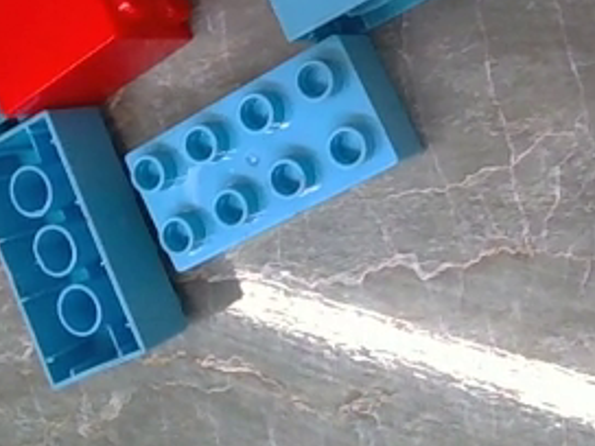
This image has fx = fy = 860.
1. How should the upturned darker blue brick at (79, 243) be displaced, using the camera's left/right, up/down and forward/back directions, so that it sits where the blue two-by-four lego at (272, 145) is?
5.0 centimetres to the right, 2.5 centimetres up, 1.7 centimetres back
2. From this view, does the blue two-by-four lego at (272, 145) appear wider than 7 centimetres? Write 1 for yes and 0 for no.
0
